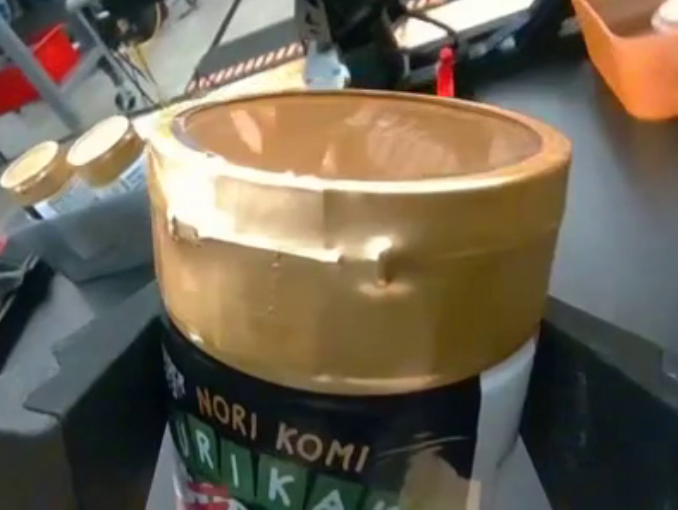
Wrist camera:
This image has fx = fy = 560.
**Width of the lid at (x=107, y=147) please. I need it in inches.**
2.2 in

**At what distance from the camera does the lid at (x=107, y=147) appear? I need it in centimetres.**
43.0 cm

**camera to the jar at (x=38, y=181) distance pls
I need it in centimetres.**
46.5 cm

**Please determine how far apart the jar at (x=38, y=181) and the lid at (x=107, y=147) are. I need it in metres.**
0.081 m

